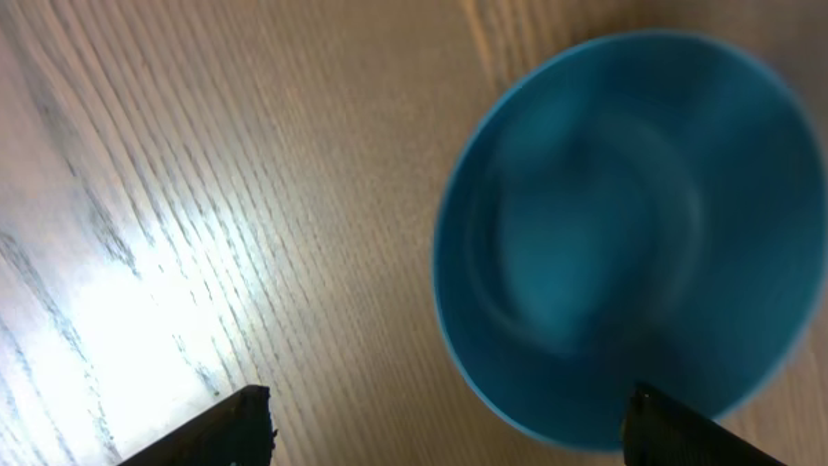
**Question:** Would you say the light blue cup at pixel (631, 236) is left or right of the gripper?
A) right B) left
**Answer:** A)

**Question:** Give the along-axis distance from the fingertip plane to the light blue cup at pixel (631, 236).
A) 6.8 centimetres B) 3.1 centimetres C) 14.8 centimetres
**Answer:** C)

